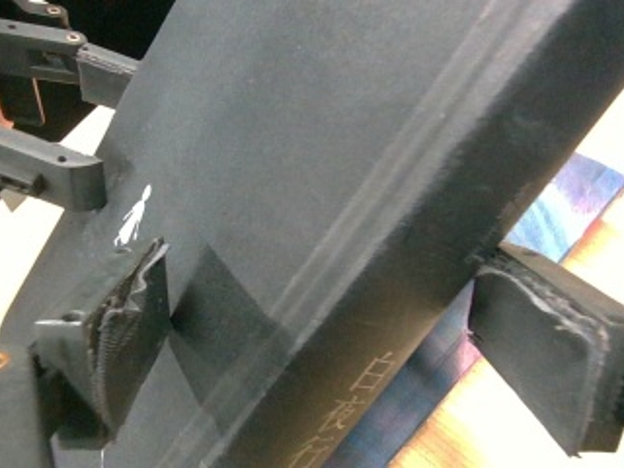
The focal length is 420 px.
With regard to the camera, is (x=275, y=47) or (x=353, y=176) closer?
(x=353, y=176)

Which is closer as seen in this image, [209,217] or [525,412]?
[209,217]

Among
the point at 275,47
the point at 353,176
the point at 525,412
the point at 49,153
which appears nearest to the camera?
the point at 353,176

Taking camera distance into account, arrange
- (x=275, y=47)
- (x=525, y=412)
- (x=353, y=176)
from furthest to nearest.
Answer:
(x=525, y=412), (x=275, y=47), (x=353, y=176)

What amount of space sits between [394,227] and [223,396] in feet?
0.148

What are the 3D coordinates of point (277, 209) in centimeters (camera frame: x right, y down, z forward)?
(-0.7, -0.5, 8.1)

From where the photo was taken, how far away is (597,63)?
0.208ft

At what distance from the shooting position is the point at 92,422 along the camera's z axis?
6.2cm

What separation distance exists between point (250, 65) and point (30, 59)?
0.130m

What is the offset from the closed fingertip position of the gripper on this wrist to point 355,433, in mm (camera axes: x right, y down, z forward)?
(14, 63, 40)

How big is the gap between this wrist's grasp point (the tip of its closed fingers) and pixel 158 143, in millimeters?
64

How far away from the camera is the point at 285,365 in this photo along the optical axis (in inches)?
2.77

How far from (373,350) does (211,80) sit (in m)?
0.079

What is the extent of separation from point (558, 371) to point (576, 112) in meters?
0.041

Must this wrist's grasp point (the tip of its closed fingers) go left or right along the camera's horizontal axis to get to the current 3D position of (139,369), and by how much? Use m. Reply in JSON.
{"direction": "left", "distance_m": 0.033}

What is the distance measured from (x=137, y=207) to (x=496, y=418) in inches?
6.07

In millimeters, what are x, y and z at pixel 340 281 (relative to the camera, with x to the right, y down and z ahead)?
(4, 8, 68)

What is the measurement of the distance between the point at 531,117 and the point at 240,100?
0.061 metres

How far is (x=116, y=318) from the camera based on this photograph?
0.066 m

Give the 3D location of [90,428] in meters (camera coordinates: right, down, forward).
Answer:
(-0.034, 0.030, 0.062)

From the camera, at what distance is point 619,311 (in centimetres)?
6.7

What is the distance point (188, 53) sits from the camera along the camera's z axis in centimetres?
13.1

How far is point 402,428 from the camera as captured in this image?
148mm

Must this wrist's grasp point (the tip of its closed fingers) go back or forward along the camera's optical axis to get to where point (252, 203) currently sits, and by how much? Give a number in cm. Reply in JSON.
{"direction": "back", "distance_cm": 2.6}

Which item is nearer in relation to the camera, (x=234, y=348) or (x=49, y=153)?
(x=234, y=348)

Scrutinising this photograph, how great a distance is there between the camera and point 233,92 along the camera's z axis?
10.1 centimetres

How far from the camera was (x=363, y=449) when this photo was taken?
0.149 m
